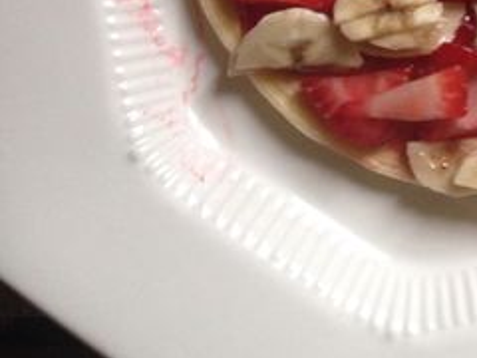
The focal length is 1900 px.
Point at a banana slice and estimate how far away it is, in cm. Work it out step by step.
Location: (293, 44)
Endpoints: (237, 46), (348, 42)
Span in pixels = sqrt((348 - 237)^2 + (46 - 42)^2) = 111 px
Physical span ≈ 3.2 cm
Distance from the camera = focal length * physical span / span in pixels = 1900 * 3.2 / 111 = 54.8 cm
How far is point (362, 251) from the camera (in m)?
0.548
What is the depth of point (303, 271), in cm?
53.5
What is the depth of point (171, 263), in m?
0.530
